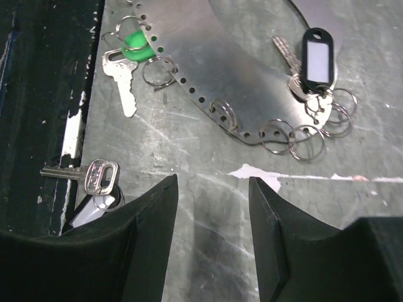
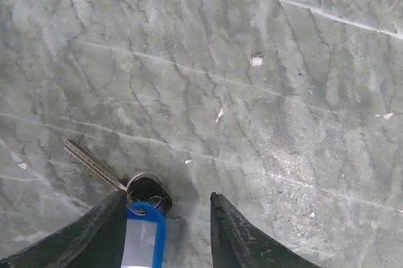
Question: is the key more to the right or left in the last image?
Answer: left

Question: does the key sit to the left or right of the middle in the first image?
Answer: left

